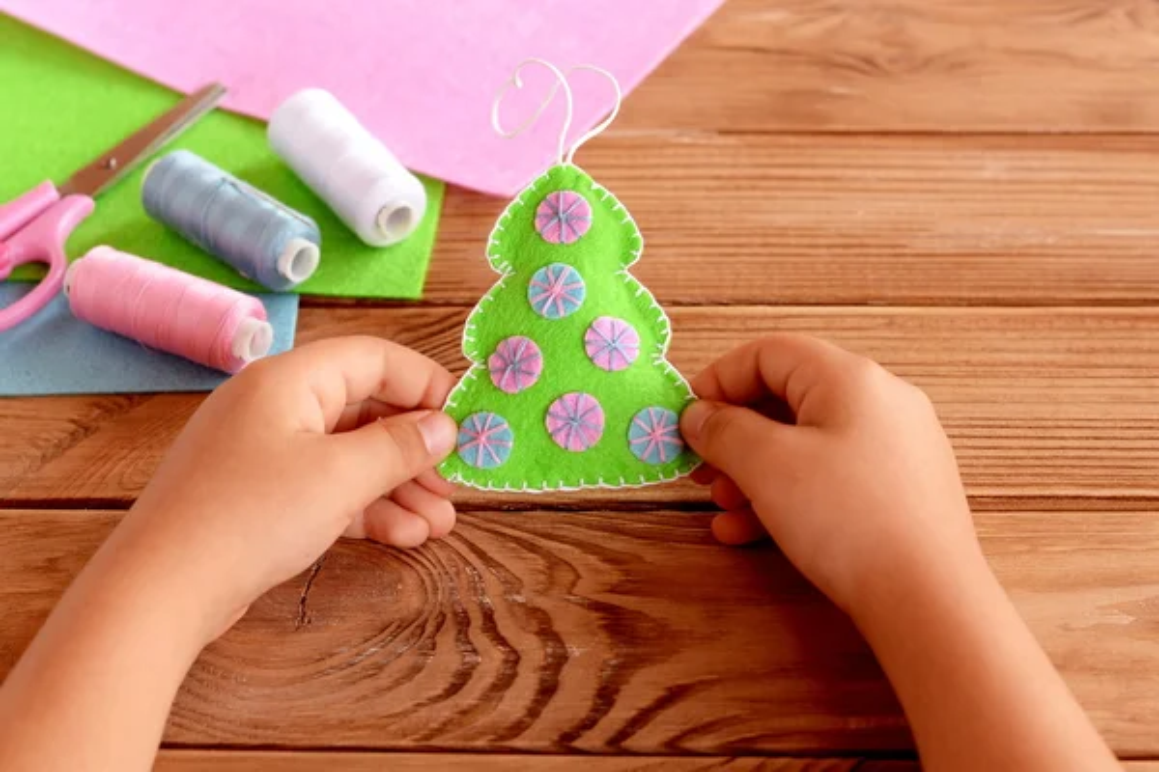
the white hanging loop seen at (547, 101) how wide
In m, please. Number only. 0.036
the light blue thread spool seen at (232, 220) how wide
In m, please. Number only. 0.022
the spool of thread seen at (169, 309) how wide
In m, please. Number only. 0.023
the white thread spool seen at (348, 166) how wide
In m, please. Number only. 0.024
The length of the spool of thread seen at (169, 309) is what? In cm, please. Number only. 6.1
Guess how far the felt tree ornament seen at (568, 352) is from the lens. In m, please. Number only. 0.441
